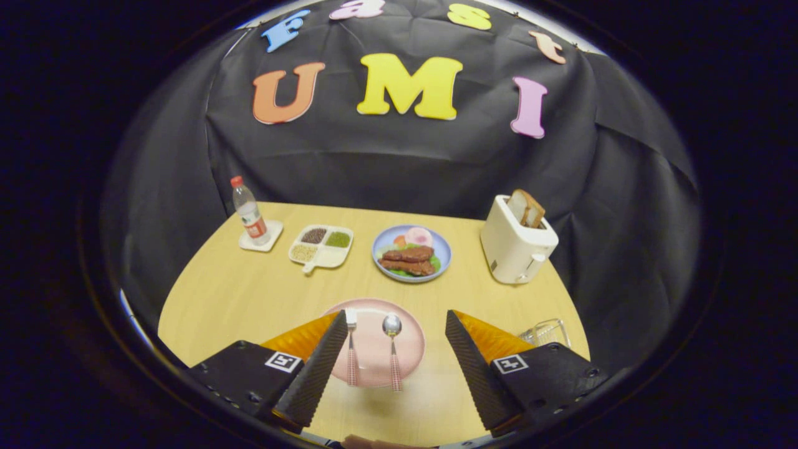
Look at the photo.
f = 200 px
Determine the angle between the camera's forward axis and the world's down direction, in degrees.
54°

